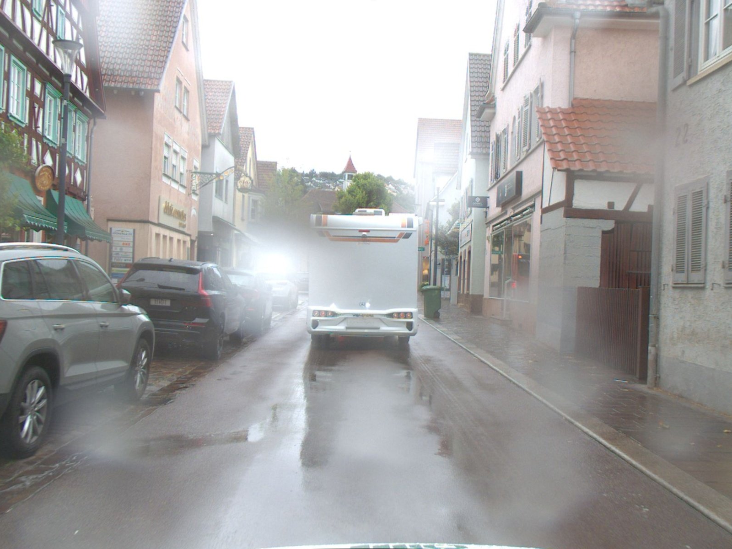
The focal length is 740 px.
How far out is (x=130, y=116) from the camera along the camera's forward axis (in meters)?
26.7

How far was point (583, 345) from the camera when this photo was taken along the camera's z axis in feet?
48.1

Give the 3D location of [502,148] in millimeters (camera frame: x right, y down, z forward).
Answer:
(4671, -4112, 25188)

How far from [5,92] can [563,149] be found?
39.3 feet

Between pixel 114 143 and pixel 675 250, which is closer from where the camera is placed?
pixel 675 250

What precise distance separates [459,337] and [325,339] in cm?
398

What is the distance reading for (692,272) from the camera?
929cm

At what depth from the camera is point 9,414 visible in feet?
17.6

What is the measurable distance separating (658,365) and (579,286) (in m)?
5.11

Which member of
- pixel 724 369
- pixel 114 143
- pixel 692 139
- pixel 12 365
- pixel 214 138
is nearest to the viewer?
pixel 12 365

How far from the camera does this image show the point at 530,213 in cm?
2037

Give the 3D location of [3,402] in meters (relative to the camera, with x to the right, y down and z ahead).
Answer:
(-2.65, 0.89, 5.42)

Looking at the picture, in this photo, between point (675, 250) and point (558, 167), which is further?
point (558, 167)

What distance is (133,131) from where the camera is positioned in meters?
26.7

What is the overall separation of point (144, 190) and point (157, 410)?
20.0m

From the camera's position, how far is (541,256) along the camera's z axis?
18.4m

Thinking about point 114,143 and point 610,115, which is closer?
point 610,115

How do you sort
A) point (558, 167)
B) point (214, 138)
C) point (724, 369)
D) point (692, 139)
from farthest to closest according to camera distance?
point (214, 138) → point (558, 167) → point (692, 139) → point (724, 369)

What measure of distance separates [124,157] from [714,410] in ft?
75.1

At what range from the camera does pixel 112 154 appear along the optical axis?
1046 inches

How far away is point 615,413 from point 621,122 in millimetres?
10331

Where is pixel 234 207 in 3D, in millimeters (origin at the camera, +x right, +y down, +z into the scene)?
(-7749, -3803, 43589)

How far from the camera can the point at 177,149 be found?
30.7 m
